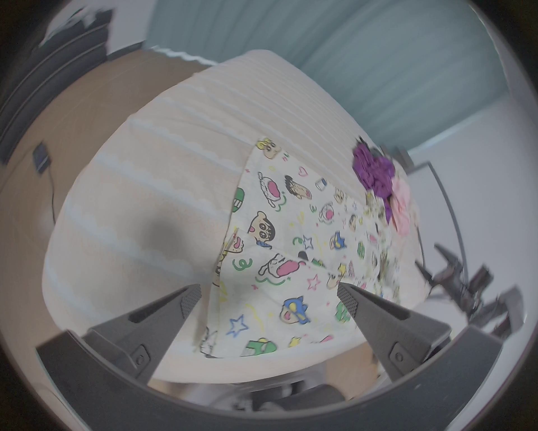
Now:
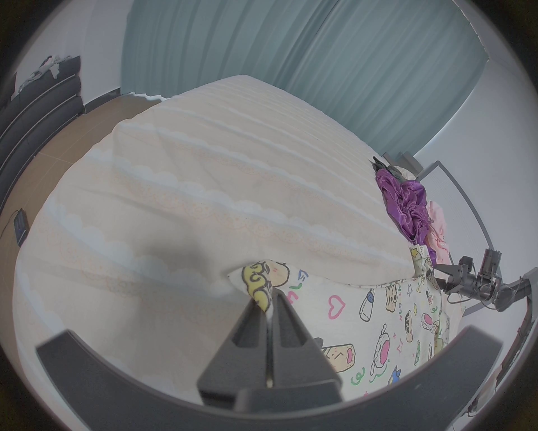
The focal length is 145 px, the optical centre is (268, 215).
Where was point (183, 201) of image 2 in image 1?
[242, 116]
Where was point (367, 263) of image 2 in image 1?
[323, 172]
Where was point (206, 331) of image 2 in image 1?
[250, 152]
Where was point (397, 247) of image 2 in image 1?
[352, 184]
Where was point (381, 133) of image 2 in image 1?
[381, 125]
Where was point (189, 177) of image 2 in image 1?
[243, 109]
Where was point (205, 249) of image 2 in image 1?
[251, 132]
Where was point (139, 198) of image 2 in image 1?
[223, 110]
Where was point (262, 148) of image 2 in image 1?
[275, 107]
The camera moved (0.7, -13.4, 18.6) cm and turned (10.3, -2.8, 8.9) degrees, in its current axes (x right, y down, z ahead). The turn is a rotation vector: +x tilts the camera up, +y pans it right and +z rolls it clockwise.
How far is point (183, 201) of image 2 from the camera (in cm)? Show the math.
Same point in image 1: (242, 116)
Lens distortion: too large to triangulate
Depth by eye ≈ 11.8 cm
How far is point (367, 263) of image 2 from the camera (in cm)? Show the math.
Same point in image 1: (323, 172)
Lens distortion: too large to triangulate
Depth by eye ≈ 17.0 cm
